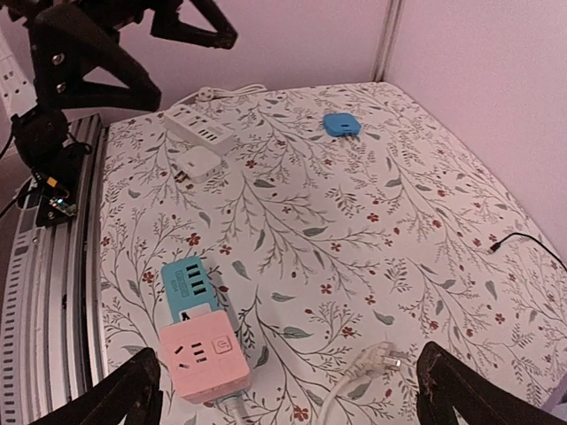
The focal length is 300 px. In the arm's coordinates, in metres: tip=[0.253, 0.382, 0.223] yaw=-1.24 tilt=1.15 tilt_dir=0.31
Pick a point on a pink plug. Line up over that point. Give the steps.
Pink plug: pixel (205, 362)
Going straight down, the gripper lands at: (275, 408)
Error right in the image ≈ -0.053 m
Error up in the image ≈ 0.027 m
Image right, in the arm's axes = (cos(yaw), sin(yaw)) = (cos(-1.24), sin(-1.24)) = (0.325, -0.946)
Image up, in the arm's axes = (-sin(yaw), cos(yaw)) = (0.946, 0.325)
Move = error right × image right + error up × image up = -0.053 × (0.325, -0.946) + 0.027 × (0.946, 0.325) = (0.008, 0.059) m
Target = tip + move = (0.253, 0.382) + (0.008, 0.059) = (0.261, 0.441) m
Distance to move = √(0.008² + 0.059²) = 0.060 m
Lined up to begin with (within 0.02 m)? 0.060 ≥ 0.02, so no
